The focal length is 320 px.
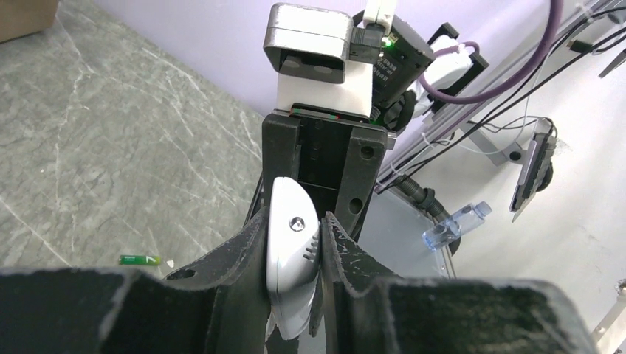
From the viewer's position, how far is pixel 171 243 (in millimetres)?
411

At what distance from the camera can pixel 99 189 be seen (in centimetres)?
39.6

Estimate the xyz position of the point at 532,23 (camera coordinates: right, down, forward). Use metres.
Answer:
(0.427, -0.302, 0.610)

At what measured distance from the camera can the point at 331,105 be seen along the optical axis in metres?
0.19

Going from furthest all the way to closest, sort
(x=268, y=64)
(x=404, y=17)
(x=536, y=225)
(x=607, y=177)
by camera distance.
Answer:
(x=536, y=225) → (x=607, y=177) → (x=268, y=64) → (x=404, y=17)

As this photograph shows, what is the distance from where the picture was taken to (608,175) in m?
1.01

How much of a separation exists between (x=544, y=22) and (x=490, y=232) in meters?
0.79

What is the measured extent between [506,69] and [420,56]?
546mm

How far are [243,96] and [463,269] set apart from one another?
3.646ft

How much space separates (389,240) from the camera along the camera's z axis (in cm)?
74.9

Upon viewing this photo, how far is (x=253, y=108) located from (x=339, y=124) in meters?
0.60

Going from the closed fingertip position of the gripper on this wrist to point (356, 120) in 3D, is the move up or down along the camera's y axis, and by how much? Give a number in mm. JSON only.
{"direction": "up", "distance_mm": 53}

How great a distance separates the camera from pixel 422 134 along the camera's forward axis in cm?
76.1

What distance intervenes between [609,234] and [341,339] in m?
1.54

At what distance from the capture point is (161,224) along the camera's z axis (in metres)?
0.42

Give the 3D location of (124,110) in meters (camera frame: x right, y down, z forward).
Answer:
(-0.296, -0.108, 0.498)

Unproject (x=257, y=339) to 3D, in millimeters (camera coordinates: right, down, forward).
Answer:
(-17, 51, 101)

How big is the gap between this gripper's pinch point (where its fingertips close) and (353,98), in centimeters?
8.0

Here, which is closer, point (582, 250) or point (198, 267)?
point (198, 267)

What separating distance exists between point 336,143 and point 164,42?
0.63m

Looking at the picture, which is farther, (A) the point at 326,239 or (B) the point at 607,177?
(B) the point at 607,177

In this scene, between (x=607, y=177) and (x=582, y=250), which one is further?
(x=582, y=250)

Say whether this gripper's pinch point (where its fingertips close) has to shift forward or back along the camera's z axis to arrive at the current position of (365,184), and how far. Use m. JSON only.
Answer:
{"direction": "forward", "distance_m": 0.038}

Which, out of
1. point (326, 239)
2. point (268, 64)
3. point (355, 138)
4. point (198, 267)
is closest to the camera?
point (198, 267)

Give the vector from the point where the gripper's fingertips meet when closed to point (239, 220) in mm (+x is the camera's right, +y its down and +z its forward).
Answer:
(-109, 49, 355)

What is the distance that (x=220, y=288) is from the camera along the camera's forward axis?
0.06 metres

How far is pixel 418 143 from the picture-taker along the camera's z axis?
766mm
